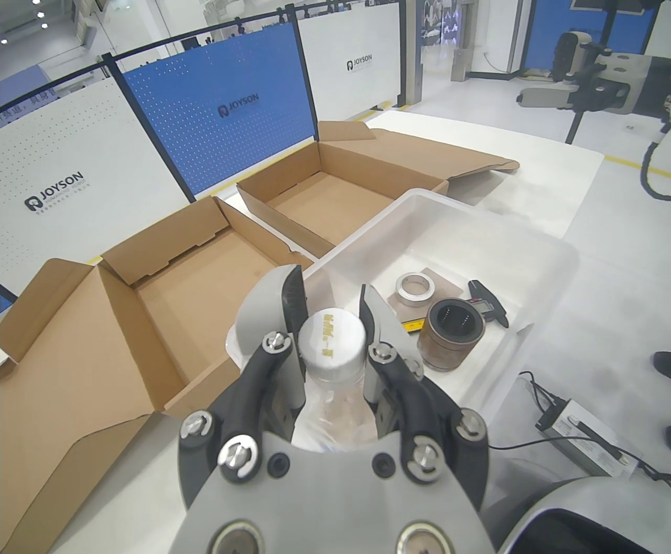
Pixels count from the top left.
The camera sees the point at (506, 346) at a depth of 0.270 m.
The distance between the lens and the point at (71, 389) is 0.277 m.
Along the camera's viewing axis, the point at (473, 335) is 0.220 m out.
Ranking the point at (137, 88) and the point at (427, 59) by depth, the farther comes out as the point at (427, 59).
The range from the camera to the point at (128, 134) is 1.708 m.
The camera sees the point at (576, 469) at a depth of 0.683 m.
